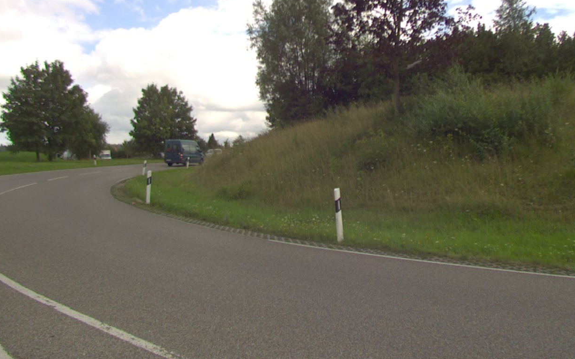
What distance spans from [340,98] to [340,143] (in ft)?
41.4

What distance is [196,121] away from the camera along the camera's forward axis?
7276 cm

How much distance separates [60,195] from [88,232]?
964 cm

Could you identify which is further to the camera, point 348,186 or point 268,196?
point 268,196

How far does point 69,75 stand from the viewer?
51439 millimetres

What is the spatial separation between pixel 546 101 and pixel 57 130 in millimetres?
49953

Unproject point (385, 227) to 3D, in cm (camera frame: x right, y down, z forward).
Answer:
(240, 112, 1144)

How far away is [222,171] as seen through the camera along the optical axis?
22.1 meters

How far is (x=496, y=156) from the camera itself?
13256 mm

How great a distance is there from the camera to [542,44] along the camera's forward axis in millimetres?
24510

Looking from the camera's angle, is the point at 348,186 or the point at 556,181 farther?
the point at 348,186

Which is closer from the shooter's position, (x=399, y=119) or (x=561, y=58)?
(x=399, y=119)

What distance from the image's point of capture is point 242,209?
48.6 feet

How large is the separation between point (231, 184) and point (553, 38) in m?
19.4

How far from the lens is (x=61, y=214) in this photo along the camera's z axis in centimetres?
1265

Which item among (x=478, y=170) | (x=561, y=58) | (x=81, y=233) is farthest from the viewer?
(x=561, y=58)

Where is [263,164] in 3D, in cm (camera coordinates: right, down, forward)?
(-100, -61, 1957)

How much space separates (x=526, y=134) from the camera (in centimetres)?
1371

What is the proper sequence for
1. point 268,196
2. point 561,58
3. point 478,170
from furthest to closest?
point 561,58
point 268,196
point 478,170

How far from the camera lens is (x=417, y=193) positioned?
13.0 metres

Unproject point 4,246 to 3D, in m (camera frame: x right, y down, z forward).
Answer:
(-4.69, 1.07, 7.87)

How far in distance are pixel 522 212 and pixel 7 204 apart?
1475 centimetres

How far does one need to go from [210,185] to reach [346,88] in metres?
10.7
